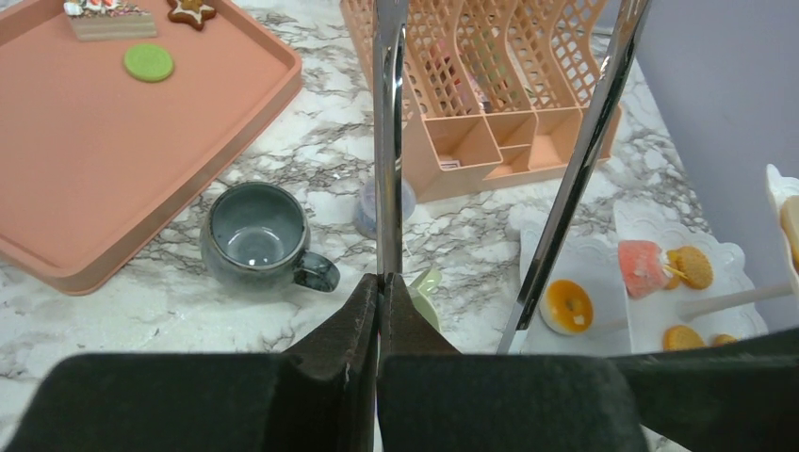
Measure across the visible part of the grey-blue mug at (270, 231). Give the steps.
Physical size ≈ 9.0 cm
Edge pixels: (269, 288), (271, 184)
Size in the image = √((271 - 269)² + (288 - 184)²) = 104 px
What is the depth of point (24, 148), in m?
0.363
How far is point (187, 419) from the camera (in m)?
0.031
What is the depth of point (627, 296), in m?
0.382
